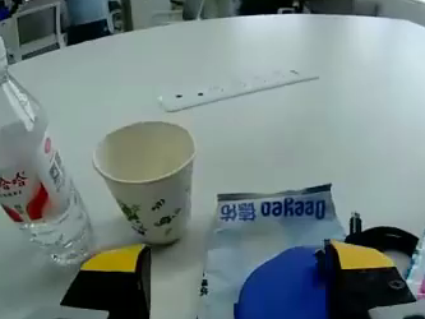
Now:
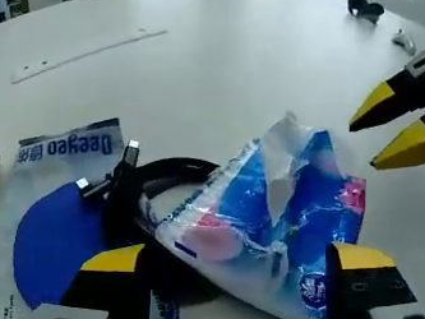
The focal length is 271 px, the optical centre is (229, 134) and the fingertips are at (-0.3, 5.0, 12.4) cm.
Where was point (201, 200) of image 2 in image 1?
[416, 271]
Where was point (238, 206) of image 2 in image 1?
out of view
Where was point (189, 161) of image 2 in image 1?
[389, 230]
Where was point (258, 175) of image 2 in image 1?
out of view
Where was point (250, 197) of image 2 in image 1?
out of view
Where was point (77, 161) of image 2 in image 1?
[291, 224]
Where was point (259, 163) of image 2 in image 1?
out of view
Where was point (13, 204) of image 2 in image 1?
[224, 267]
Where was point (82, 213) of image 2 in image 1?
[313, 283]
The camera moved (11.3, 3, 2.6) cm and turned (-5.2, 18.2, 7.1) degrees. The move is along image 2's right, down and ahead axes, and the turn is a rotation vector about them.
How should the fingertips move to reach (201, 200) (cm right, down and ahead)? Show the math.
Same point in image 1: (416, 271)
Lens distortion: too large to triangulate
Depth by eye ≈ 16.1 cm
Right of the camera = (x − centre x) × depth ÷ focal length = (201 − 229) × 16.1 ÷ 271 = -1.7 cm
Down from the camera = (y − centre y) × depth ÷ focal length = (200 − 134) × 16.1 ÷ 271 = 3.9 cm
Offset = (right, down, depth) − fingertips = (-1.7, 3.9, 16.1) − (-0.3, 5.0, 12.4) = (-1.4, -1.1, 3.7) cm
Between the fingers? no
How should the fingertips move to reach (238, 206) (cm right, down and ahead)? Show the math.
Same point in image 1: out of view, so can't triangulate
Depth by eye ≈ 16.3 cm
Right of the camera = (x − centre x) × depth ÷ focal length = (238 − 229) × 16.3 ÷ 271 = 0.5 cm
Down from the camera = (y − centre y) × depth ÷ focal length = (206 − 134) × 16.3 ÷ 271 = 4.3 cm
Offset = (right, down, depth) − fingertips = (0.5, 4.3, 16.3) − (-0.3, 5.0, 12.4) = (0.8, -0.7, 3.9) cm
Between the fingers? no
